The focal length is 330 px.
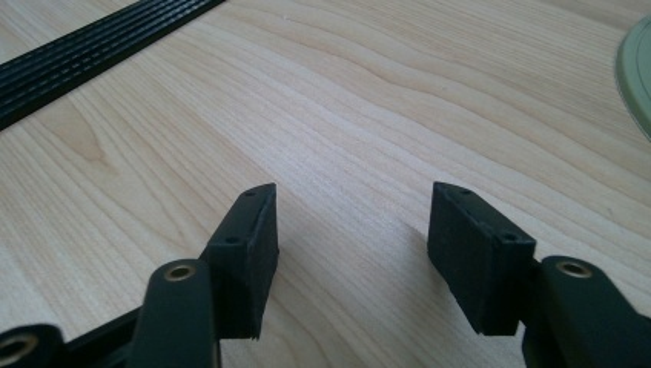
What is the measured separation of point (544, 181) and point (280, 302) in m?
0.102

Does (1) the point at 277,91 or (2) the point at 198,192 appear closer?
(2) the point at 198,192

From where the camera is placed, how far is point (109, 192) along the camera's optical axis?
0.391ft

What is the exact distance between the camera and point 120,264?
0.346 feet

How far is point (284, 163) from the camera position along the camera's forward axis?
4.95 inches

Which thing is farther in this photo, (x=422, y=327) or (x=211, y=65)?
(x=211, y=65)

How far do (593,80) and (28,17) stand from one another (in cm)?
28.1

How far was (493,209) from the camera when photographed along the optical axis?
0.246ft

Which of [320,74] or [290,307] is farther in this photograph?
[320,74]

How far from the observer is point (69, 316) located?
0.319ft

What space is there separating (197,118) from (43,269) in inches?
2.86

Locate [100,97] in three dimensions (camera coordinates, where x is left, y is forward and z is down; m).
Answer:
(0.098, 0.145, -0.038)

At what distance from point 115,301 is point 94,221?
0.031 m

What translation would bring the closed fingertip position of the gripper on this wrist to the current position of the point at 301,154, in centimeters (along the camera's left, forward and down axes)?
(1.8, 1.6, -1.8)

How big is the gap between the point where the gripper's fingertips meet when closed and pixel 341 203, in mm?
5

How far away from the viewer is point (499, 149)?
129mm

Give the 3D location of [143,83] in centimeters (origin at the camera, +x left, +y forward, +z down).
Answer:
(8.1, 14.9, -4.5)

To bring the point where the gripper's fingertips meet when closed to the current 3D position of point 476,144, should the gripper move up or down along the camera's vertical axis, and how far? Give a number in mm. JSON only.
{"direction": "up", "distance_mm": 22}

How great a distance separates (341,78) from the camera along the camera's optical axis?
15.0 centimetres

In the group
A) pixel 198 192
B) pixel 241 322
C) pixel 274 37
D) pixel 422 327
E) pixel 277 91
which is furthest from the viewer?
pixel 274 37

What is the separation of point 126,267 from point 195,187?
34 millimetres

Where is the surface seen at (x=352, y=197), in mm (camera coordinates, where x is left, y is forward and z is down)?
(-10, 118, 5)

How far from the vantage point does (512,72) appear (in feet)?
0.499

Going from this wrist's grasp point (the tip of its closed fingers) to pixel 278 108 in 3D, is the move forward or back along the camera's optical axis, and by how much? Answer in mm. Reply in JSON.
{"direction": "forward", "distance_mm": 28}

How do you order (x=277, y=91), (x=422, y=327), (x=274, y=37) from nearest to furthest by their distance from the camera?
(x=422, y=327)
(x=277, y=91)
(x=274, y=37)

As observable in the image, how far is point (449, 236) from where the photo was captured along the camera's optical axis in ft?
0.265

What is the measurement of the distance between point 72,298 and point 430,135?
13.4cm
